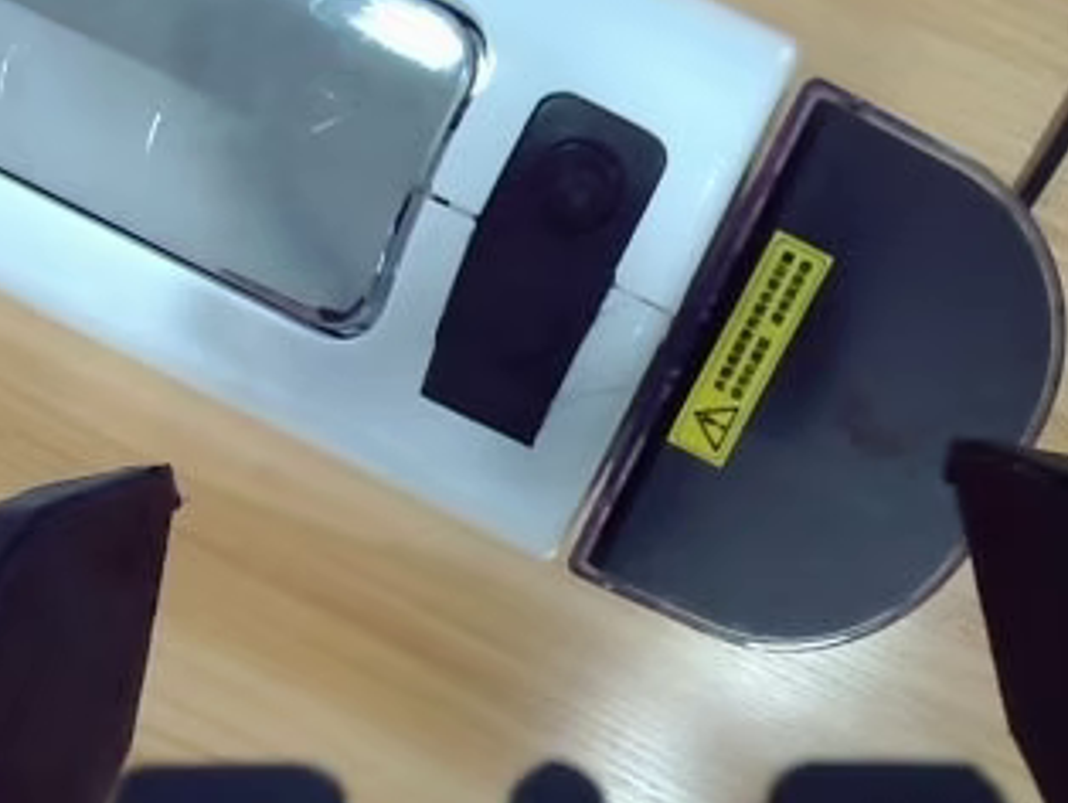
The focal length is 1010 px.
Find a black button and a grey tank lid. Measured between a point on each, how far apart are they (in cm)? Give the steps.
Black button: at (556, 226), depth ~ 14.3 cm
Grey tank lid: at (831, 379), depth ~ 19.6 cm
Offset in the image plane ~ 5.5 cm
Depth offset = 19.6 - 14.3 = 5.3 cm
Total distance = sqrt(offset in the image plane**2 + depth offset**2) = sqrt(5.5**2 + 5.3**2) = 7.6 cm
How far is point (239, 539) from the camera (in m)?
0.392
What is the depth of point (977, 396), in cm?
19.3
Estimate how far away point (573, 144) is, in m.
0.142
